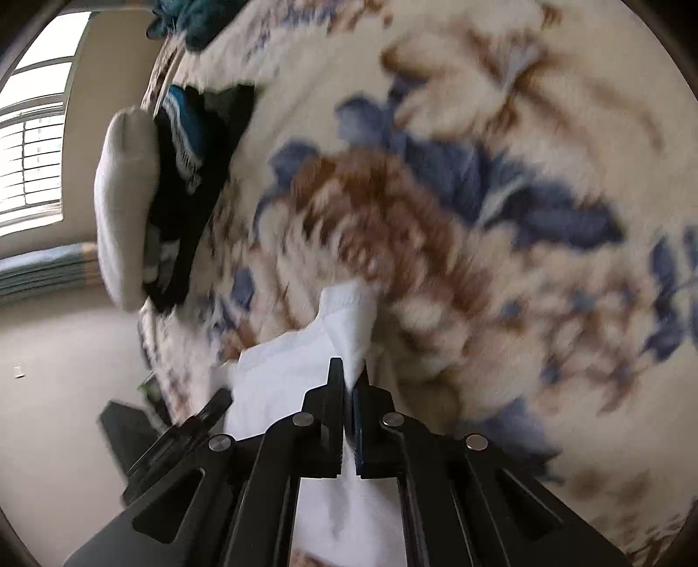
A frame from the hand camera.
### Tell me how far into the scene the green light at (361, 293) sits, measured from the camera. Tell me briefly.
I can't tell, because I don't see any green light.

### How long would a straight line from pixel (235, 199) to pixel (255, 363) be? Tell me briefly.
Roughly 0.161 m.

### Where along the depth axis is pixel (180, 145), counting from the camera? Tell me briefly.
Maybe 0.224 m.

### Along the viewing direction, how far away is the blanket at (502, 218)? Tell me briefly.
Somewhere near 0.107 m.

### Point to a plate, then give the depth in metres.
I can't tell, because I don't see any plate.

